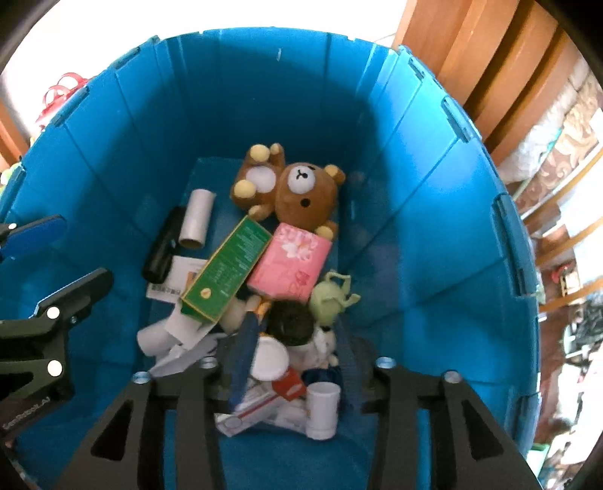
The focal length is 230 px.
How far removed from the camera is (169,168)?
0.34 m

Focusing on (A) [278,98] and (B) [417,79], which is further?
(A) [278,98]

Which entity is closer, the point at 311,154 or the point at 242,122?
the point at 242,122

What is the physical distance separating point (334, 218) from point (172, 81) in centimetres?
38.9

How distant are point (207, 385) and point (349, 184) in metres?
0.37

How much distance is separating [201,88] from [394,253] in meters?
0.40

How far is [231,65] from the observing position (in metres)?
0.27

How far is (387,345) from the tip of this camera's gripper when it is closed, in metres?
0.12

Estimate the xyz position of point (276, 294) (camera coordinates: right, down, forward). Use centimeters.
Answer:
(-2.9, 5.2, 31.0)

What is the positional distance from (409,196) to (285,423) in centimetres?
32.8

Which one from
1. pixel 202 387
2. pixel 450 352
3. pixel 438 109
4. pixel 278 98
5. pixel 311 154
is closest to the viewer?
pixel 202 387

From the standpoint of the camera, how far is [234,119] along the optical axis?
36.4 cm

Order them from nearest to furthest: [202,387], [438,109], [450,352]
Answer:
[202,387] < [450,352] < [438,109]

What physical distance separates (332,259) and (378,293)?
0.15 metres

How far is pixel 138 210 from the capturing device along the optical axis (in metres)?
0.28

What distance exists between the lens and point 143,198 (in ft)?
0.94

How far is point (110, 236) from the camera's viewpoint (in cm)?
22.6

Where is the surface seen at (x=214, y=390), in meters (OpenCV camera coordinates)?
(-0.029, 0.046, 0.067)

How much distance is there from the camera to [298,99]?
326 millimetres

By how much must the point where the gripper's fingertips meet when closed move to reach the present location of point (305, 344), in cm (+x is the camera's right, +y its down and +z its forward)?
(0.8, 7.3, 14.6)

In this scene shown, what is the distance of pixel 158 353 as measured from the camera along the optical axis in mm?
282

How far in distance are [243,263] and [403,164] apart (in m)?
0.23

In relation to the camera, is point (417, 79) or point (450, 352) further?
point (417, 79)

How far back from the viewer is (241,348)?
3.56 inches

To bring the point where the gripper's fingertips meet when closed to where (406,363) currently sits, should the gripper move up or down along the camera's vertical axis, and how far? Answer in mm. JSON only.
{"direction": "down", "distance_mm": 55}

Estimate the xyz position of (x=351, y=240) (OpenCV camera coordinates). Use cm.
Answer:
(8.1, -2.5, 34.4)

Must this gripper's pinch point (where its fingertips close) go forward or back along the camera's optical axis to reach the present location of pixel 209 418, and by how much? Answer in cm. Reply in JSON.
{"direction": "back", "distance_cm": 7.5}
